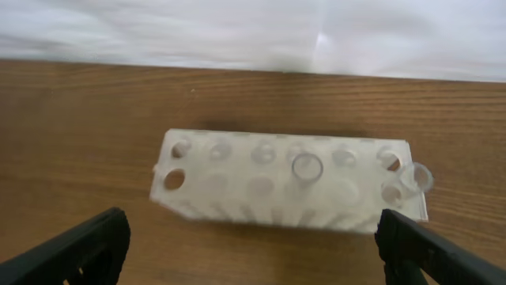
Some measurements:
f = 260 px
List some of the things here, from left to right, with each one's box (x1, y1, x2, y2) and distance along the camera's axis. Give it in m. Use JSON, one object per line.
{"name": "white curtain", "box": [0, 0, 506, 82], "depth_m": 0.261}
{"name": "clear test tube", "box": [287, 153, 323, 199], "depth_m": 0.187}
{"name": "clear test tube", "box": [381, 162, 434, 207], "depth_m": 0.171}

